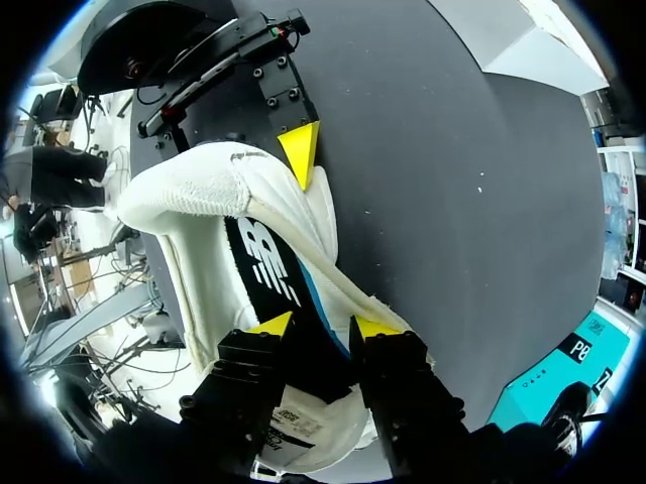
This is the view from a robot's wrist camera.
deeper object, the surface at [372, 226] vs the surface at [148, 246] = surface at [148, 246]
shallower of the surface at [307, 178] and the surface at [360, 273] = surface at [307, 178]
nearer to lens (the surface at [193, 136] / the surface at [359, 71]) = surface at [359, 71]
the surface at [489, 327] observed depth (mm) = 157
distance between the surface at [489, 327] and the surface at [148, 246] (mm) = 384
